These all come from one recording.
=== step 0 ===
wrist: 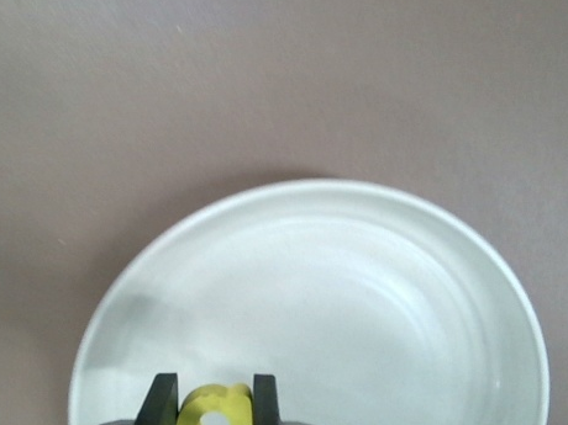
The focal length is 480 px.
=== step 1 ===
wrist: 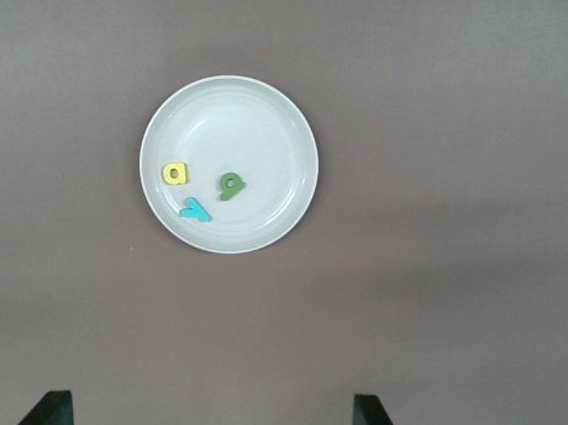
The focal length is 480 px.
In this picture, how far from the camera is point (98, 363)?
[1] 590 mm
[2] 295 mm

[1] 590 mm

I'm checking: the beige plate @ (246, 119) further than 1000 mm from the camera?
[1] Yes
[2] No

[2] No

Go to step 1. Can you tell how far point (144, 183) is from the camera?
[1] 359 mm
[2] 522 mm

[2] 522 mm

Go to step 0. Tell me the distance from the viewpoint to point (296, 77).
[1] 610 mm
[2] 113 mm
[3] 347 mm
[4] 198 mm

[4] 198 mm

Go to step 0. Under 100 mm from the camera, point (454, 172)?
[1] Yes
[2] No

[2] No

